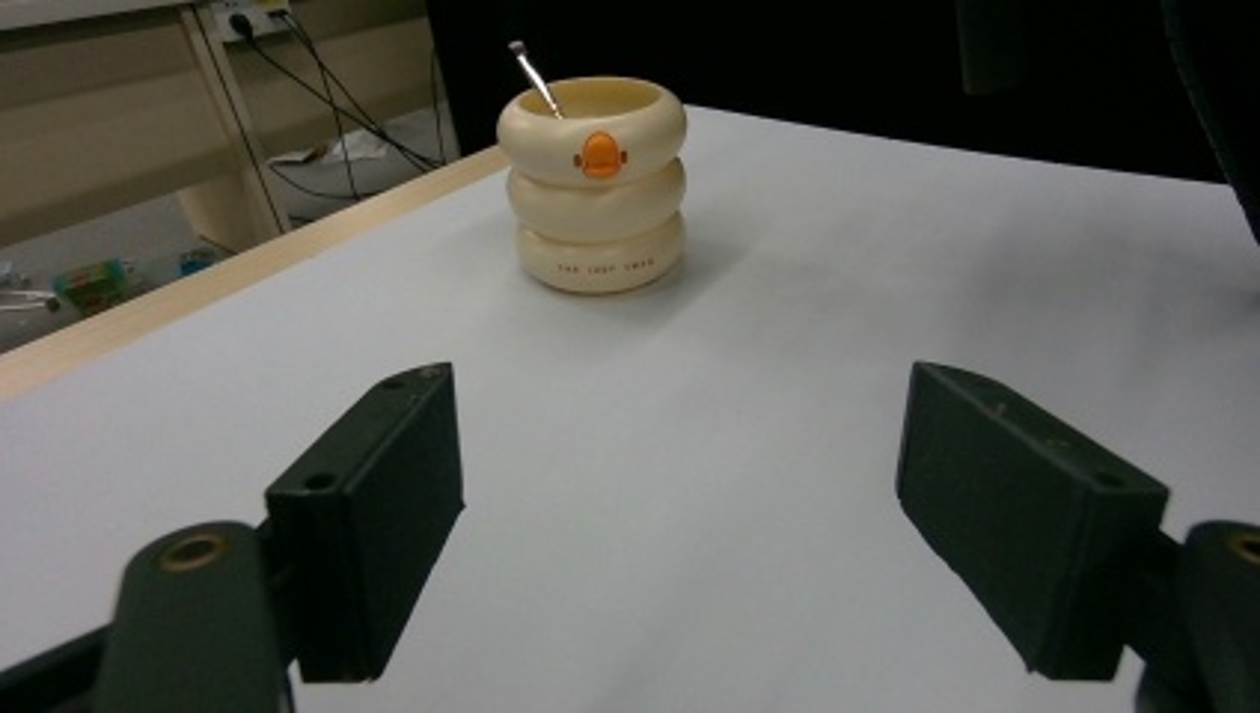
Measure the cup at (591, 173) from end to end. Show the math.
Physical size: about 12.8 cm
Endpoints: (591, 78), (591, 292)
Apparent size = 292 - 78 = 214 px
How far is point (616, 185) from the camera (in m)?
0.33
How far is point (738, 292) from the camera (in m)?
0.37
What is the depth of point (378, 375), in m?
0.32
